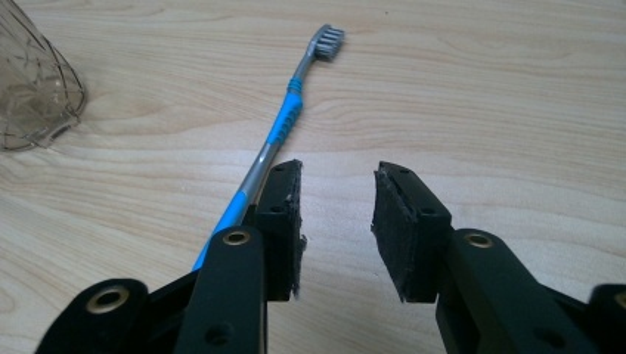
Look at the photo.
Which of the mug at (33, 81) or the spot at (443, 239) is the shorter distance from the camera? Answer in JSON. -> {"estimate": "spot at (443, 239)"}
How far is the toothbrush at (285, 123) from where the picture was taken (centimetres)? Answer in JSON. -> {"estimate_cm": 17}
What's the camera's distance to the spot at (327, 236) (centimetres)? Answer in JSON. -> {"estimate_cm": 15}
How far is the toothbrush at (285, 123) from the spot at (47, 155) (centimetres)? Answer in JSON. -> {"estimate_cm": 15}
How much more distant from the viewpoint is the spot at (188, 81) than the spot at (455, 291) (centimetres)? Answer in JSON. -> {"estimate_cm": 15}
Which is the more distant of the spot at (47, 155) and the spot at (223, 33)? Answer in JSON. -> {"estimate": "spot at (223, 33)"}
